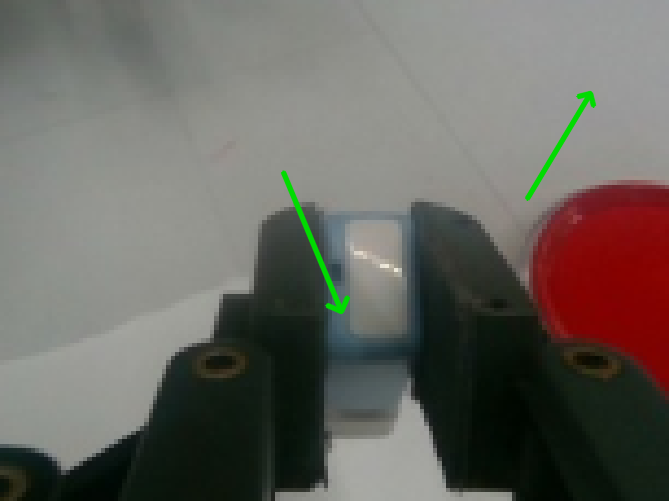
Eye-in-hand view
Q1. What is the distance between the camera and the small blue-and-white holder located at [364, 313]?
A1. 92 mm

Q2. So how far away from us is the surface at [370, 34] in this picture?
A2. 274 mm

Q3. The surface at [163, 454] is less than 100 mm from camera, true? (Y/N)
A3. Y

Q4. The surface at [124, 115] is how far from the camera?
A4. 252 mm

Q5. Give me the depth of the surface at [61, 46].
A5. 274 mm

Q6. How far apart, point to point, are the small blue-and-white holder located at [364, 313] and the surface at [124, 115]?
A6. 193 mm

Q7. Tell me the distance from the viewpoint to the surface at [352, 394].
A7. 100 mm

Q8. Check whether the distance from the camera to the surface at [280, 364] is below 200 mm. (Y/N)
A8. Y

